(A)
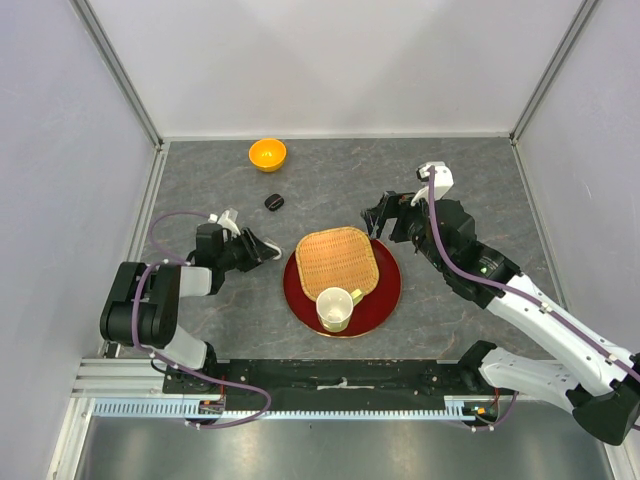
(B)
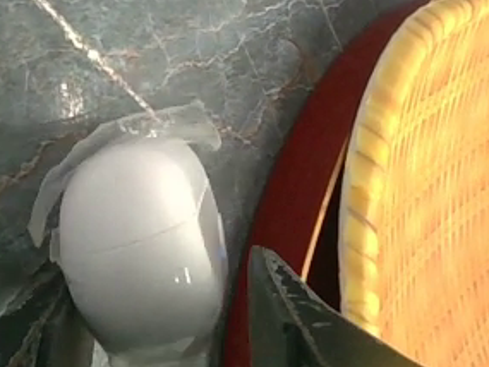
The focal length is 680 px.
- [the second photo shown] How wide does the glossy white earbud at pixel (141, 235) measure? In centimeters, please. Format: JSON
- {"result_cm": 3.2}
